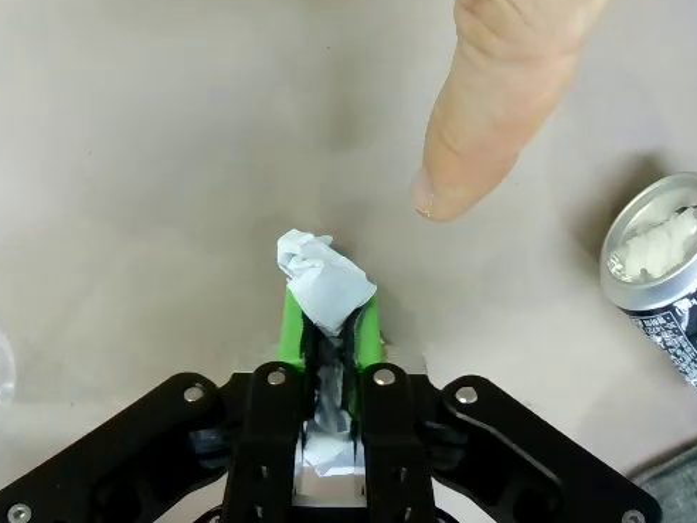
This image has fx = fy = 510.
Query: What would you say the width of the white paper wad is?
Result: 0.018 m.
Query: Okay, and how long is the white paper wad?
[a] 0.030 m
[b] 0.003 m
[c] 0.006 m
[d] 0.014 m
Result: a
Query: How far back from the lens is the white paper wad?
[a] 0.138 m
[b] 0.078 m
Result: a
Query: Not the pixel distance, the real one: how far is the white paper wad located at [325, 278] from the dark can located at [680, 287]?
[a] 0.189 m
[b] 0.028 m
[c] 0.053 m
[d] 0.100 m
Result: d
